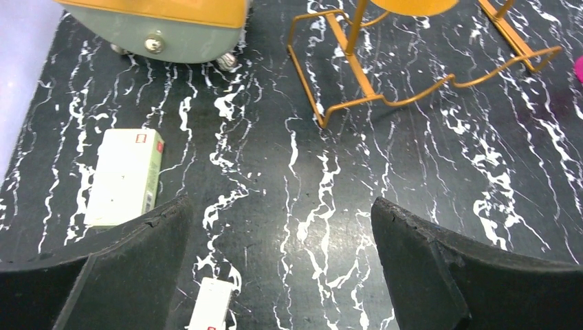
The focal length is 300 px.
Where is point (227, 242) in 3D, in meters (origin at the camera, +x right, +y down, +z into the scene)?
(-0.064, 0.082, 0.330)

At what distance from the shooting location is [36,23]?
0.43 metres

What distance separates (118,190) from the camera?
12.24 inches

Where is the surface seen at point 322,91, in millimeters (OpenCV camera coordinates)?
(50, -107, 412)

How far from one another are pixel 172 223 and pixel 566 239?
43.8cm

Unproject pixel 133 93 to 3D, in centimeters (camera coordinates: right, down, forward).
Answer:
(-20.8, -10.1, 40.1)

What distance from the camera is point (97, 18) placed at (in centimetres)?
34.2

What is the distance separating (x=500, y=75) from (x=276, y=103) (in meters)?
0.34

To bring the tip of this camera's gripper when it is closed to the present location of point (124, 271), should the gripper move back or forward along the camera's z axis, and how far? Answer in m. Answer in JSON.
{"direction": "back", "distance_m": 0.063}

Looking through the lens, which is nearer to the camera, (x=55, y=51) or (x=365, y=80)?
(x=365, y=80)

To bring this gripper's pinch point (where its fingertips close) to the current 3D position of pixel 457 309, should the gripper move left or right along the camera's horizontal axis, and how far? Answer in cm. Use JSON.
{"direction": "right", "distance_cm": 4.6}

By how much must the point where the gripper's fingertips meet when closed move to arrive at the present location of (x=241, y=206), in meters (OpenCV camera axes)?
(-0.049, 0.027, 0.197)

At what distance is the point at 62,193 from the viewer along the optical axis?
344 mm

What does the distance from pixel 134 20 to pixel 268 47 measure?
181 mm

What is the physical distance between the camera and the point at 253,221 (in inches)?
13.37

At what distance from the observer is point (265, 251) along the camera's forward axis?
32.7cm

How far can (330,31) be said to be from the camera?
0.46 metres

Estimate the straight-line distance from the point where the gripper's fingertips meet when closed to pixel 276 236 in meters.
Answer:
0.19

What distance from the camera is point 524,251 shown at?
33.6cm

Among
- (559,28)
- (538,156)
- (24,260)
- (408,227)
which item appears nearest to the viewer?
(408,227)

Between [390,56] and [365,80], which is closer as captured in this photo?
[365,80]

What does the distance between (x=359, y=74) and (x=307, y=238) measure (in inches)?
8.21

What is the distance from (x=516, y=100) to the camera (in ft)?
1.37

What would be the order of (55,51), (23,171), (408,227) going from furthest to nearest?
1. (55,51)
2. (23,171)
3. (408,227)

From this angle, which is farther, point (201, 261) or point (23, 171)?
point (23, 171)

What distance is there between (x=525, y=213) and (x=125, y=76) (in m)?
0.55

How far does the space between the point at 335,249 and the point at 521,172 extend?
10.33 inches
